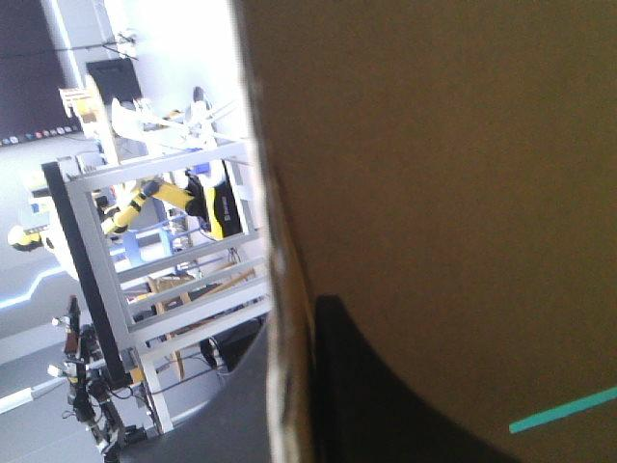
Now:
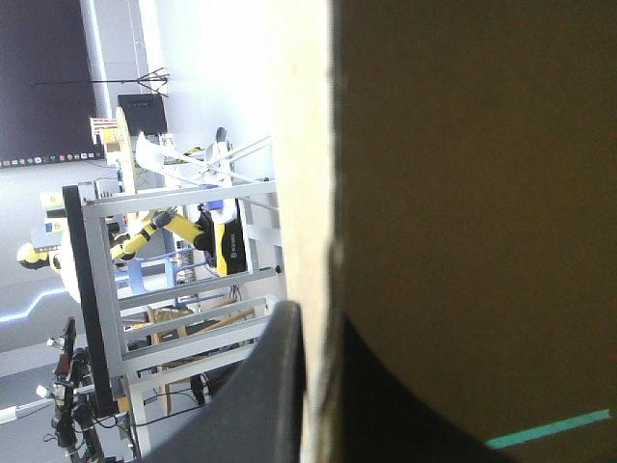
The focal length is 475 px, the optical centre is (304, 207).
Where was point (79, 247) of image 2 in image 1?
[69, 224]
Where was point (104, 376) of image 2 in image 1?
[113, 350]
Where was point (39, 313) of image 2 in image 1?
[40, 294]
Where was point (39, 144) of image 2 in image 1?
[12, 122]
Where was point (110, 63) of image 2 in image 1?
[72, 28]
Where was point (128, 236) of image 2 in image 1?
[118, 209]
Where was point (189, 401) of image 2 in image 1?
[201, 364]
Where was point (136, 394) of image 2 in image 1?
[148, 363]
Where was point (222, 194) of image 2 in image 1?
[207, 156]
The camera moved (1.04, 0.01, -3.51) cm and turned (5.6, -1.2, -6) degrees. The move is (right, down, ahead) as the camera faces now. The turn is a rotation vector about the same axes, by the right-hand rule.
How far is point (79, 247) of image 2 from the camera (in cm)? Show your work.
In image 1: (69, 224)
Lens distortion: small
With the camera's turn undone = (69, 224) rotated by (-5.6, 1.2, 6) degrees = (77, 246)
Disparity in x = 77 − 79 = -2 px, too small to triangulate
Depth ≈ 137.6 cm
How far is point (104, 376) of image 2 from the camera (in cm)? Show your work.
In image 1: (113, 350)
Lens distortion: small
With the camera's turn undone = (113, 350) rotated by (-5.6, 1.2, 6) degrees = (102, 380)
Disparity in y = 380 − 376 = 4 px, too small to triangulate
Depth ≈ 143.6 cm
